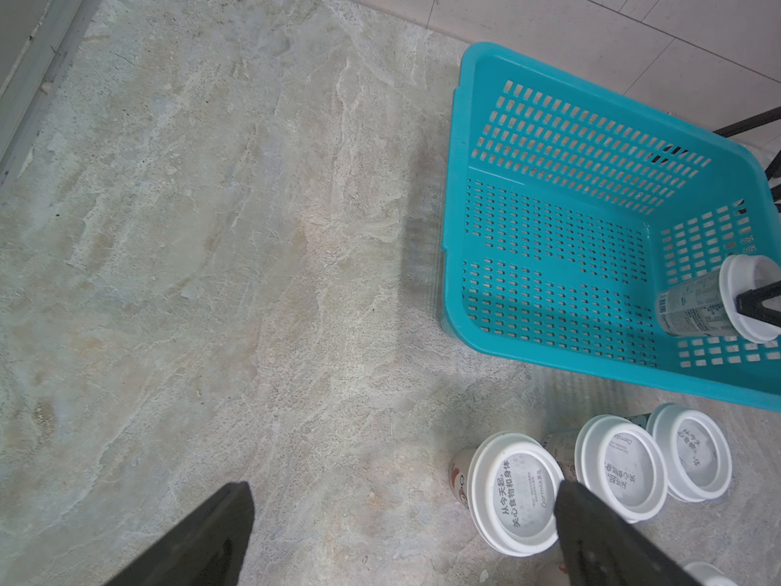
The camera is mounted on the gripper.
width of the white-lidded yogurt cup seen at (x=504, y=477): 6.9 centimeters.
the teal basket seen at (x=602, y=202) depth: 40.2 centimeters.
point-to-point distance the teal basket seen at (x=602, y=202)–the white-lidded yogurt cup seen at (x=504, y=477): 33.7 centimeters.
